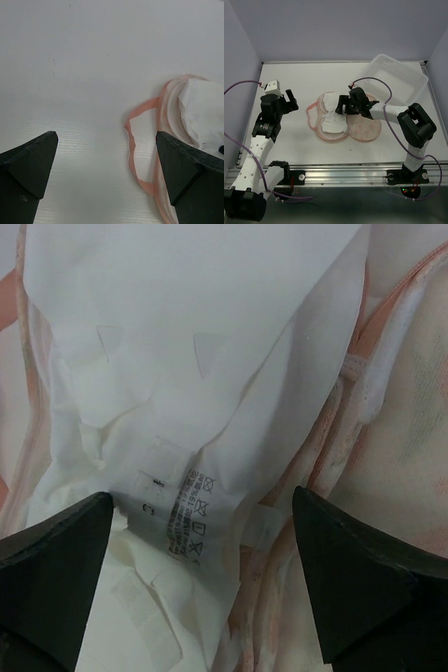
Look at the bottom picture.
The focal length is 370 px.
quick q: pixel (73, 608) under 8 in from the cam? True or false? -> True.
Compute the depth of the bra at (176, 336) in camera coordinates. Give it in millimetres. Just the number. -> 139
